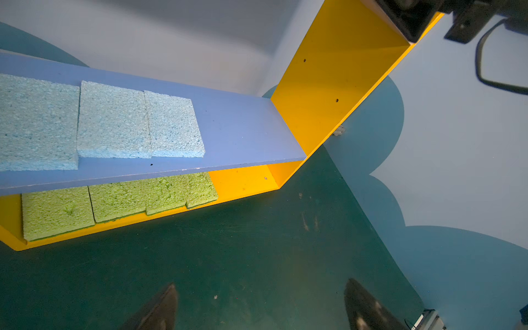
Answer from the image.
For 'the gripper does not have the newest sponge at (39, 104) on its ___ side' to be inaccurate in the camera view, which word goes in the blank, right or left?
left
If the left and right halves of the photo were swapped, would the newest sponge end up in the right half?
yes
